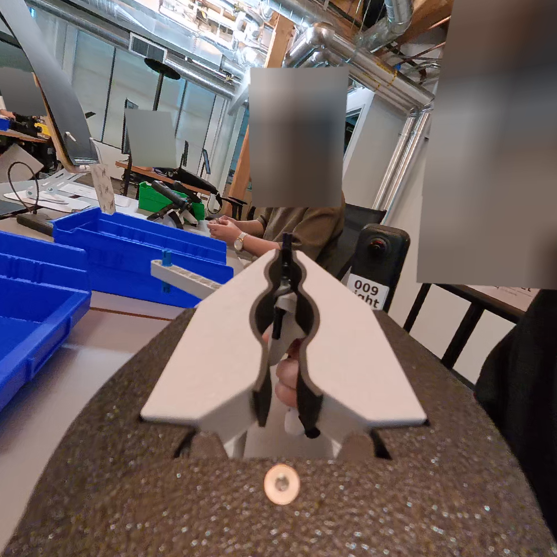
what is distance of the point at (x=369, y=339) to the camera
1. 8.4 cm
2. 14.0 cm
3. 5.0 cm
1.
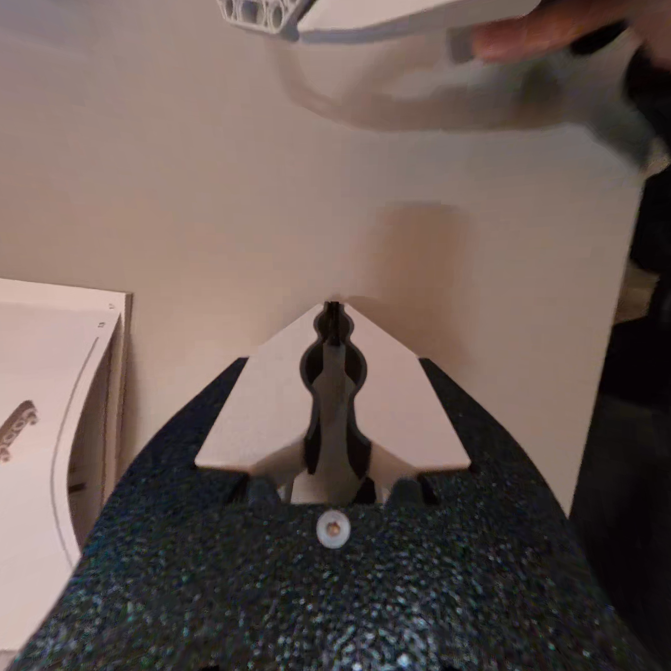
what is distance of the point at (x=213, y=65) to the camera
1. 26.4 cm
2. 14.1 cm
2.
